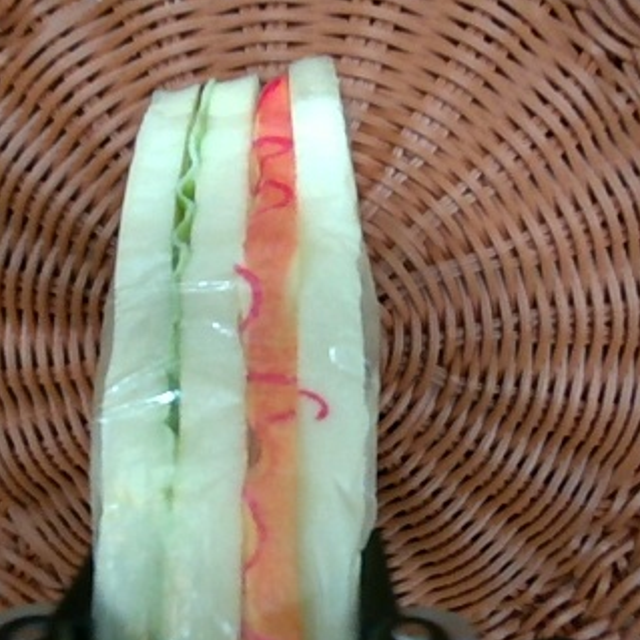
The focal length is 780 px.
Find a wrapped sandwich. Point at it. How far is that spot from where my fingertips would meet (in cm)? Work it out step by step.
Where the fingertips would meet: pixel (244, 568), depth: about 16.3 cm
Wrapped sandwich: pixel (237, 410), depth: about 13.9 cm
Ahead = object depth - fingertip depth = 13.9 - 16.3 = -2.4 cm
Right of the fingertips: about 0.1 cm
Down from the fingertips: about -3.6 cm
Total distance = sqrt(ahead^2 + right^2 + down^2) = sqrt((-2.4)^2 + 0.1^2 + (-3.6)^2) = 4.3 cm
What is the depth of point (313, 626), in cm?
12.9
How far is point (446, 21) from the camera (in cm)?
19.7
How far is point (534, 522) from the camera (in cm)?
22.8
